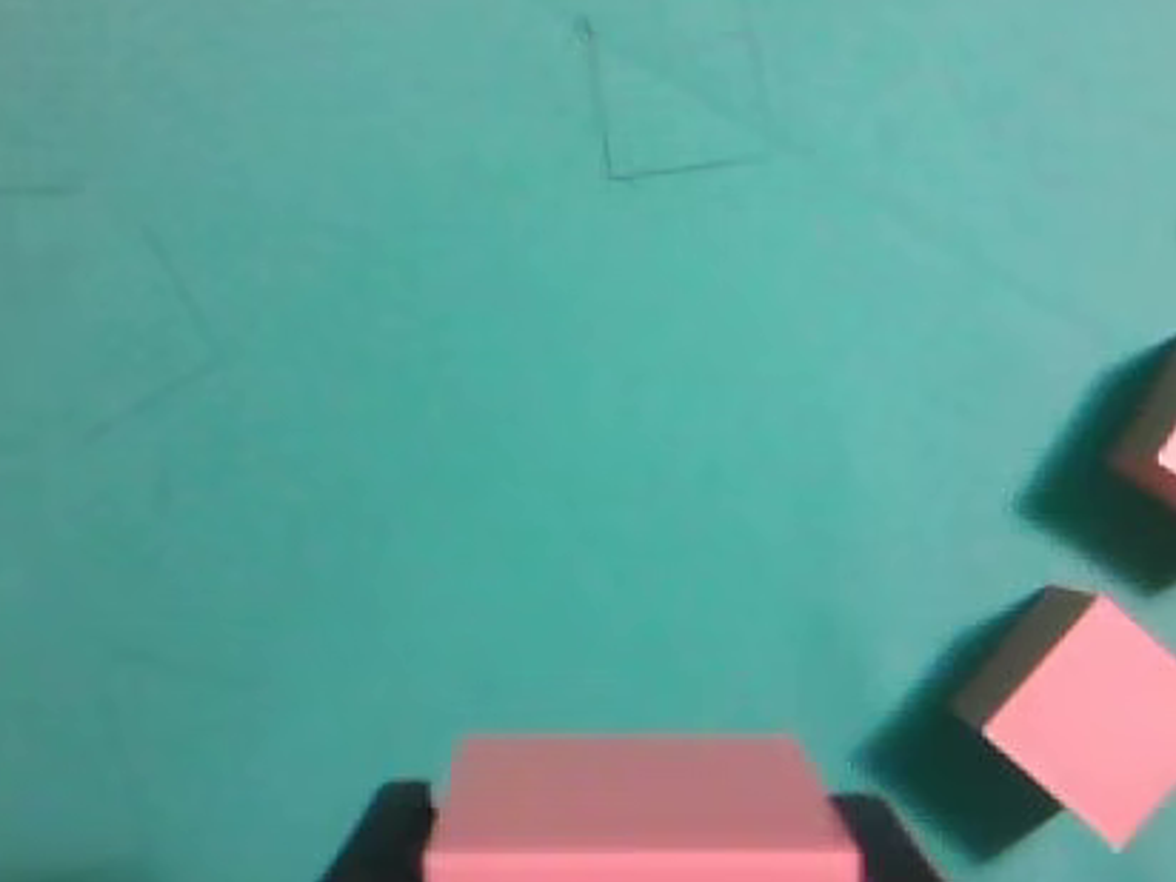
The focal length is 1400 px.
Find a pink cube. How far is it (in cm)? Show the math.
Location: (1080, 697)
Opposite edges: (1034, 777), (1155, 639)
Apparent size = √((1155 − 1034)² + (777 − 639)²) = 184 px
Actual size ≈ 3.0 cm
Depth = focal length × actual size ÷ apparent size = 1400 × 3.0 ÷ 184 = 22.8 cm
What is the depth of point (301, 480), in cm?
26.1
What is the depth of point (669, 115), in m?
0.26
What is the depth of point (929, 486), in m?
0.26
